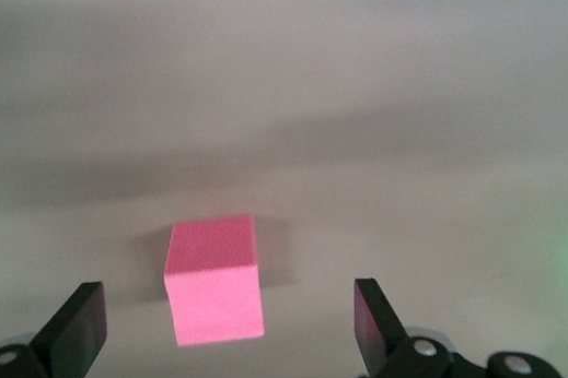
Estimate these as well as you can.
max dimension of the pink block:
78 mm
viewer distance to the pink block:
250 mm
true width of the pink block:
54 mm
